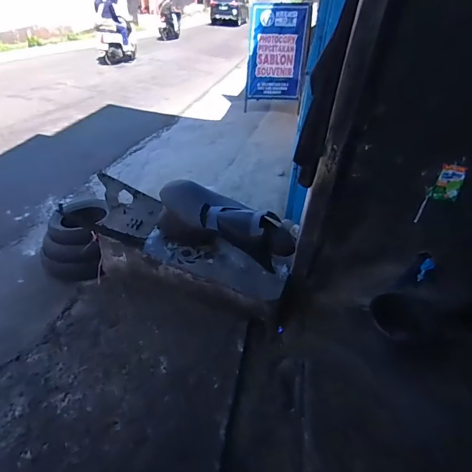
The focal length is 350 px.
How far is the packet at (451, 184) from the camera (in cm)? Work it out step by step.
Edge pixels: (456, 163), (442, 200)
True span: about 15.3 cm
Span in the image = sqrt((456 - 442)^2 + (200 - 163)^2) = 40 px
Distance from the camera = focal length * true span / span in the image = 350 * 15.3 / 40 = 133.9 cm
